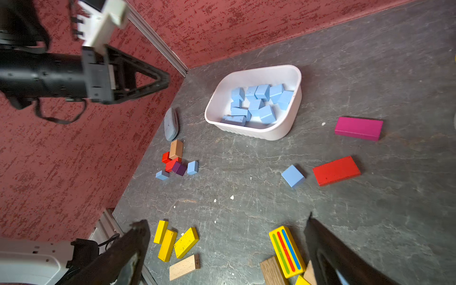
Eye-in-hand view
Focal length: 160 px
Input: In gripper-forward terms, how far away is the plain wooden block at column 186, row 266 from the tips?
A) 5.0 inches B) 3.0 inches
Output: A
Input: Determine the left-right offset of the blue cube at column 293, row 176 from the fingertips.
A) left: 4.9 inches B) right: 4.9 inches
Output: B
Input: What is the up/down distance the TCP must travel in the tool frame to align with the yellow block at column 187, row 240?
A) up: 10.4 inches B) down: 10.4 inches
Output: B
Input: The yellow block at column 187, row 240: left or right of the hand?
A) right B) left
Output: B
Input: Would the blue cube at column 293, row 176 remain out ahead of the end effector after it moves 3.2 inches forward?
A) Yes B) No
Output: A
Input: Shift needed to aim at the plain wooden block at column 186, row 266, excluding any forward motion?
A) right: 3.3 inches; up: 11.3 inches B) left: 3.3 inches; down: 11.3 inches C) right: 3.3 inches; down: 11.3 inches D) left: 3.3 inches; up: 11.3 inches
Output: B
Input: what is distance of the yellow block at column 187, row 240 to the camera
A) 22.7 inches B) 14.3 inches
Output: B
